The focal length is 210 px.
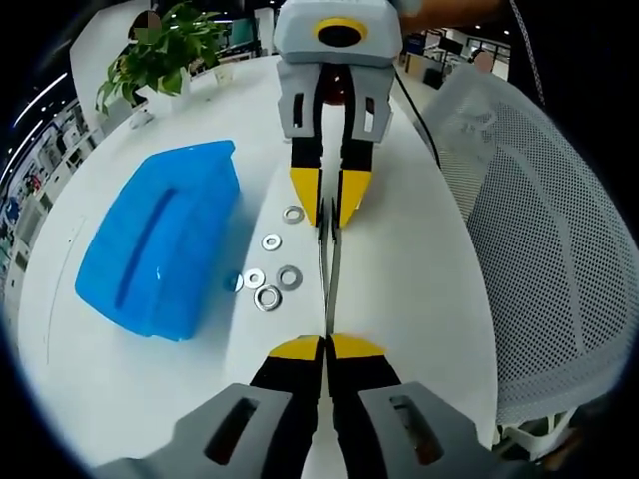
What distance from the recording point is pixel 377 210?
186 mm

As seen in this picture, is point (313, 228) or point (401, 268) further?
point (313, 228)

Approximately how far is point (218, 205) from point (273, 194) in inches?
2.24

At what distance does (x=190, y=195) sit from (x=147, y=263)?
0.090 m

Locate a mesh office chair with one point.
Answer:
(529, 250)

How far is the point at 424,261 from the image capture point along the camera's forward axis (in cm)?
15.6

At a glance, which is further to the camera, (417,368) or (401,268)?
(401,268)

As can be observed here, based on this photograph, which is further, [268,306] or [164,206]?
[164,206]

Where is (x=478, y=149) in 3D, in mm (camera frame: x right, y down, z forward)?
(216, -128, 217)

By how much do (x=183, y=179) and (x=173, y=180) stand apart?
0.054ft

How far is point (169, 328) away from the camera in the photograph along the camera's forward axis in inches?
3.65

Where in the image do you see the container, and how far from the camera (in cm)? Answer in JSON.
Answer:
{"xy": [151, 240], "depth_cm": 15.9}

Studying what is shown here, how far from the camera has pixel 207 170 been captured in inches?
7.09

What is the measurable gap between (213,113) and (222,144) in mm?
301

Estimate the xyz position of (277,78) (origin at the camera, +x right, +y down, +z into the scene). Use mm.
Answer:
(-148, -509, 505)

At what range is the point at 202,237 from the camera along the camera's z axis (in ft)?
0.444

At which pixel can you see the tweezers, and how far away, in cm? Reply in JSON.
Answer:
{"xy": [328, 284], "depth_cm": 14.5}

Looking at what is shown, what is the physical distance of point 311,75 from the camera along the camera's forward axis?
0.114m

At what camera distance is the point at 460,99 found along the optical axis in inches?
8.76

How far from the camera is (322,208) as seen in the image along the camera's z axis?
182 millimetres
